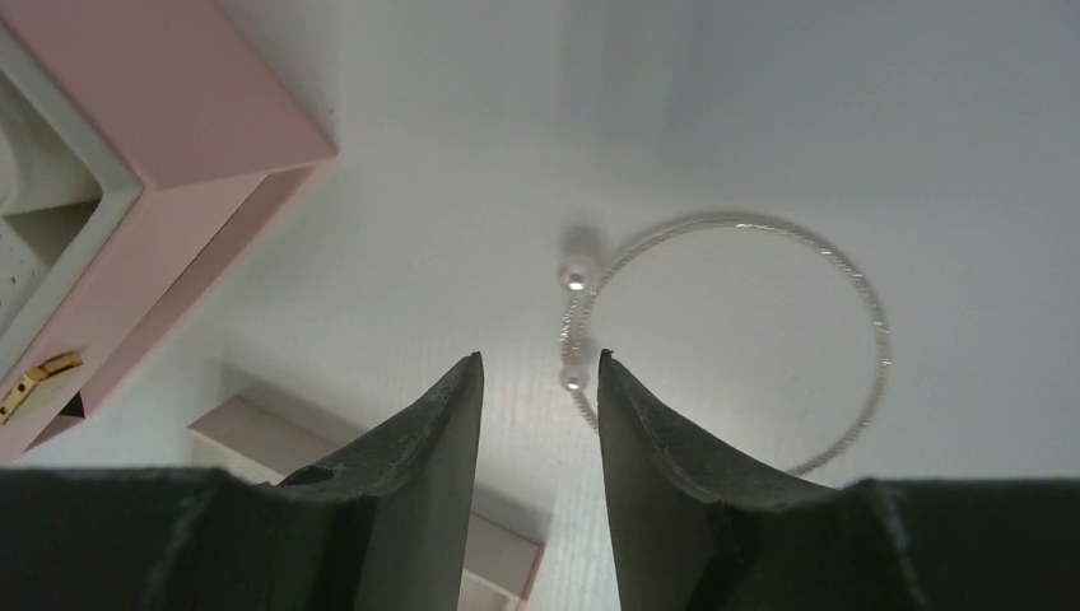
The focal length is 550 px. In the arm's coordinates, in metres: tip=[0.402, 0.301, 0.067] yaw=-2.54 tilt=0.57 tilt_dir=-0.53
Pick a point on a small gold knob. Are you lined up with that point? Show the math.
Small gold knob: at (42, 381)
Where the gripper would land: (580, 294)
Error right in the image ~ -0.176 m
Error up in the image ~ -0.026 m
Image right, in the arm's axes = (cos(yaw), sin(yaw)) = (cos(-2.54), sin(-2.54)) = (-0.824, -0.566)
Image up, in the arm's axes = (-sin(yaw), cos(yaw)) = (0.566, -0.824)
Move = error right * image right + error up * image up = -0.176 * (-0.824, -0.566) + (-0.026) * (0.566, -0.824) = (0.130, 0.121) m
Target = tip + move = (0.402, 0.301) + (0.130, 0.121) = (0.532, 0.422) m
Distance to move = sqrt(0.130**2 + 0.121**2) = 0.178 m
Lined up (within 0.02 m)? 0.178 >= 0.02, so no
